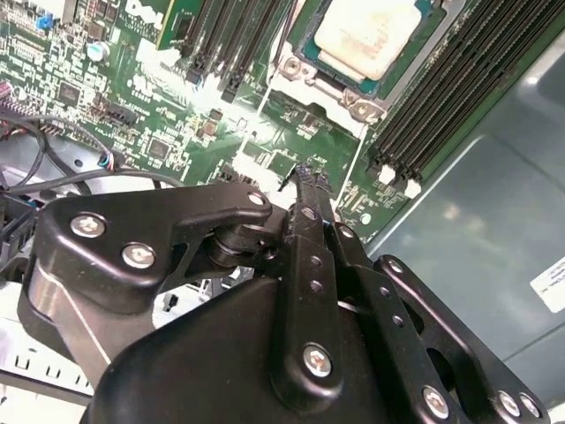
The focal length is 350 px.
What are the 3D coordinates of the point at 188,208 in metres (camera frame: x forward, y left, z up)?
(0.093, 0.024, 0.000)

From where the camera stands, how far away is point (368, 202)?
0.796 ft

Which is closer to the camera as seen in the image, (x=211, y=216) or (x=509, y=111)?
(x=211, y=216)

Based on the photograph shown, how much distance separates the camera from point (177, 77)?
0.198 m

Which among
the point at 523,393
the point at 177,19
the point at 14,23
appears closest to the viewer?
the point at 523,393

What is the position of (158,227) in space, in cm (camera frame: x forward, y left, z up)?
(8.0, 2.8, -0.4)

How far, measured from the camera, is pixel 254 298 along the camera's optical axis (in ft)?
0.255

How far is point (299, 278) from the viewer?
0.081 m

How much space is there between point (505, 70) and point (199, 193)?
0.185 m

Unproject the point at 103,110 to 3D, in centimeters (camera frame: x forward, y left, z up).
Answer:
(21.0, 10.7, 6.0)

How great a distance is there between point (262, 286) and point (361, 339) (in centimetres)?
2.7

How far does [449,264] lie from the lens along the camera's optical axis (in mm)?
189

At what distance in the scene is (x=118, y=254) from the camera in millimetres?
67

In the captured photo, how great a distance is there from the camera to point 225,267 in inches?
4.29

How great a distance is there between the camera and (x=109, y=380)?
0.167ft

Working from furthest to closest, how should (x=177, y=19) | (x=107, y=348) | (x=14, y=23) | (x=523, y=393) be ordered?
(x=14, y=23)
(x=177, y=19)
(x=523, y=393)
(x=107, y=348)

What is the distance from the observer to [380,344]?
0.254 feet

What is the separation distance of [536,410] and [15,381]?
0.929ft

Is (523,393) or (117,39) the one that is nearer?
(523,393)

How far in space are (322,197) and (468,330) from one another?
0.235ft

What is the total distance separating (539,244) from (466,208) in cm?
5.0

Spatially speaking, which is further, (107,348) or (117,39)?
(117,39)

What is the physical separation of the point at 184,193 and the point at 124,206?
20 mm
